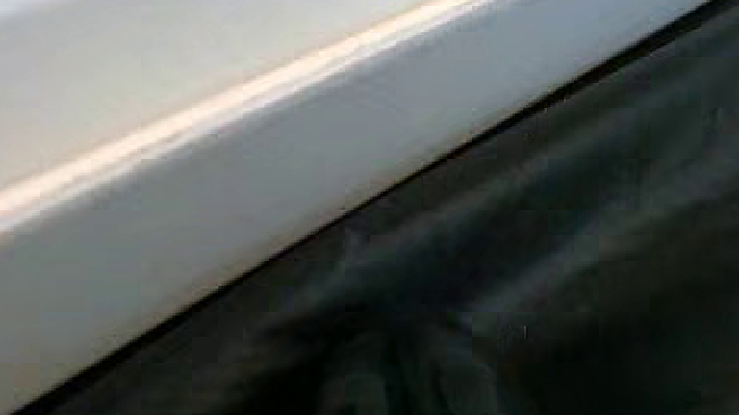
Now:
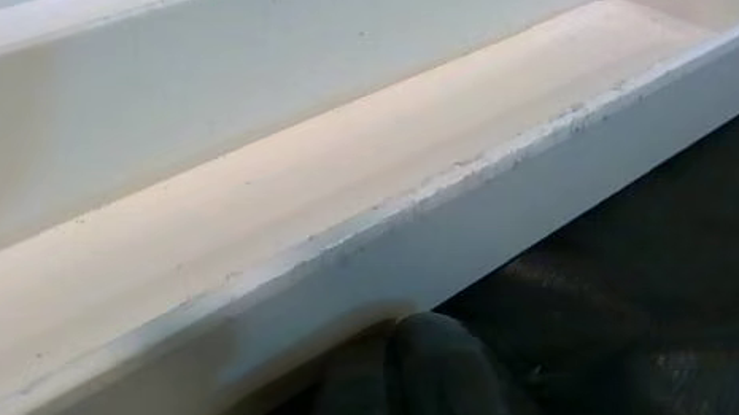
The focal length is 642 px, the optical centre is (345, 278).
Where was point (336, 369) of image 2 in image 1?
on the gripper
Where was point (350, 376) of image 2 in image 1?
on the gripper
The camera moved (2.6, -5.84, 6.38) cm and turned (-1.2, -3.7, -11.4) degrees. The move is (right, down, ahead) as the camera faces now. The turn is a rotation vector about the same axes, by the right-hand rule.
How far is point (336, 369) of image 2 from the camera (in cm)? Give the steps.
In image 1: it moves with the camera, so can't triangulate
Depth ≈ 7.8 cm
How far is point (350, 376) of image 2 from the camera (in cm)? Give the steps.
In image 1: it moves with the camera, so can't triangulate
Depth ≈ 7.6 cm
